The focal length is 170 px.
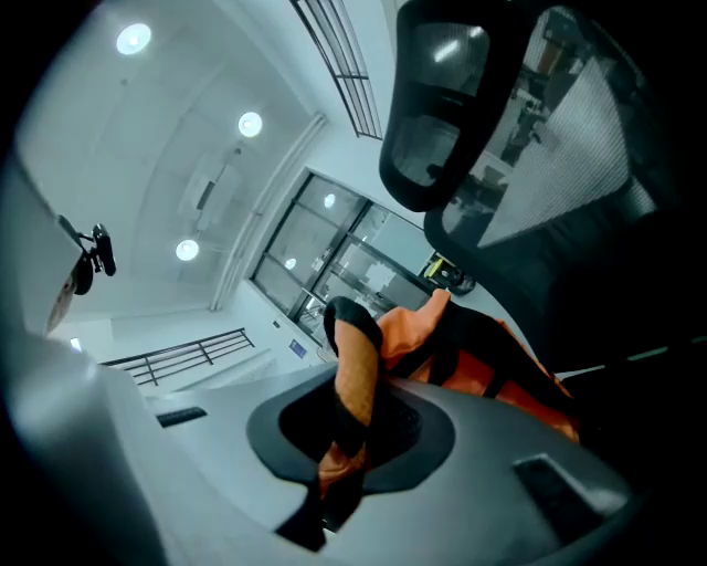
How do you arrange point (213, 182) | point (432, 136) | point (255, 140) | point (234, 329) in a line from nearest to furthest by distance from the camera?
point (432, 136) < point (213, 182) < point (255, 140) < point (234, 329)

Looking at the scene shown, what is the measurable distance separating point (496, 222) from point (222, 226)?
199.88 inches

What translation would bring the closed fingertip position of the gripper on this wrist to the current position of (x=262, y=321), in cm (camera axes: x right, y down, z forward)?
(-230.4, 98.5, 367.2)

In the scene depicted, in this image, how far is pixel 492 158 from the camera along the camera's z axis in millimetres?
166

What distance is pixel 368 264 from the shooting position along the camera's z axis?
133.45 inches

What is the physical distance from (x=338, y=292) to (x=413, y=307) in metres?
1.591

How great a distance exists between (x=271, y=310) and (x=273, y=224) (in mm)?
2130

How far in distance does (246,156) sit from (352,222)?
3.110 meters

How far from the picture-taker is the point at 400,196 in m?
0.292

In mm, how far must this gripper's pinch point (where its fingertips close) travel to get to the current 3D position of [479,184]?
306

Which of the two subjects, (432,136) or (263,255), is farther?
(263,255)

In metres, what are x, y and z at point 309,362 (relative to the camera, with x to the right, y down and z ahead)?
(-1.004, 1.837, 3.417)

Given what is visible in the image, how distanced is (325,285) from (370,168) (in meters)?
2.684

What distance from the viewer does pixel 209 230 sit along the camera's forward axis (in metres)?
3.268

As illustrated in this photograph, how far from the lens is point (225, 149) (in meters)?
2.570

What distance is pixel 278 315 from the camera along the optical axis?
12.092ft

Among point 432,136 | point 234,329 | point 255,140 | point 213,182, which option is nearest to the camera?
point 432,136

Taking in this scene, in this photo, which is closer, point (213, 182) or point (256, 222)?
point (213, 182)

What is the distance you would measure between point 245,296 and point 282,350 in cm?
173.8

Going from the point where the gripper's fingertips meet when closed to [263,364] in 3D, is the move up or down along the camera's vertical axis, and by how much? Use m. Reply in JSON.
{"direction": "down", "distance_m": 1.916}

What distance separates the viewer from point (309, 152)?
3.434 metres

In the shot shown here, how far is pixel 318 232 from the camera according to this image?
3753 millimetres

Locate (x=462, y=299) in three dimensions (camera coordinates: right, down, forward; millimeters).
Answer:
(1604, 291, 2229)

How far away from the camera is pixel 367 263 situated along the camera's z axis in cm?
339.7

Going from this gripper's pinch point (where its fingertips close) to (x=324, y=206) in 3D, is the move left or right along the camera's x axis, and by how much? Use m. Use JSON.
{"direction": "left", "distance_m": 0.724}

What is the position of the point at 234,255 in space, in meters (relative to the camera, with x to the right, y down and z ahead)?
(-2.987, -0.589, 3.594)

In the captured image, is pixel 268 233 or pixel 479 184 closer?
pixel 479 184
